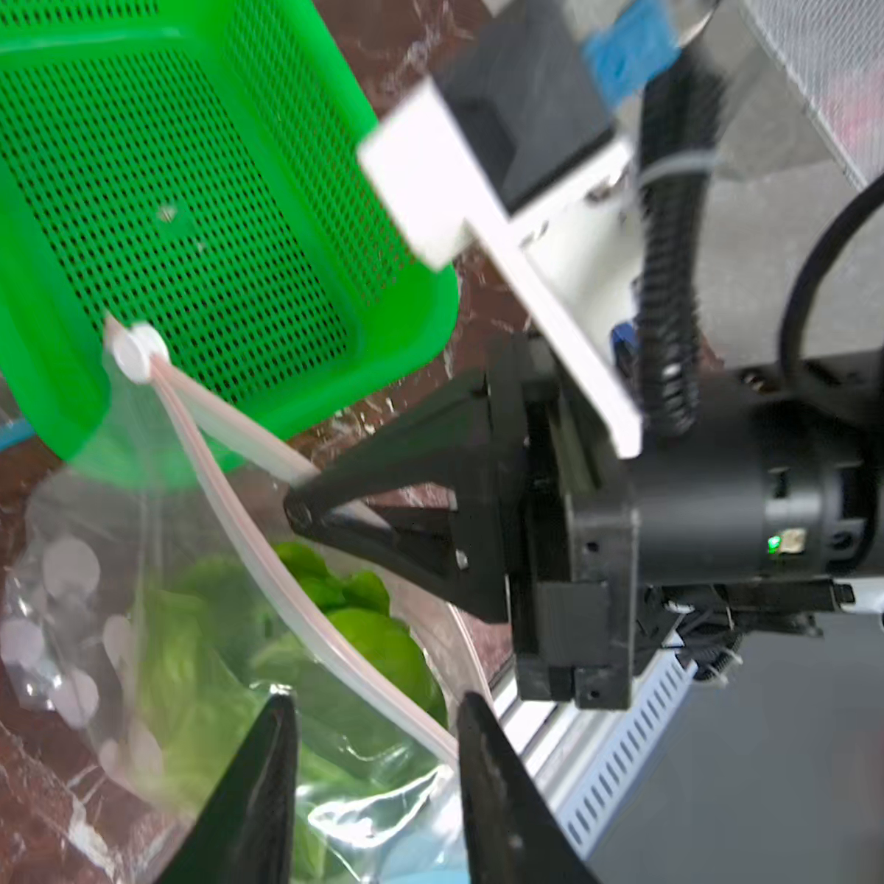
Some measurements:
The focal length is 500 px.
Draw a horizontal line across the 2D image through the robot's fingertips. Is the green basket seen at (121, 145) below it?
no
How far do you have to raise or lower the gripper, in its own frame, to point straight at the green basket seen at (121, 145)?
105mm up
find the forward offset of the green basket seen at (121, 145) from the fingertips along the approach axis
366mm
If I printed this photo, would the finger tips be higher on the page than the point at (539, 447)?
no
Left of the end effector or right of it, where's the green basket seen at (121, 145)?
left
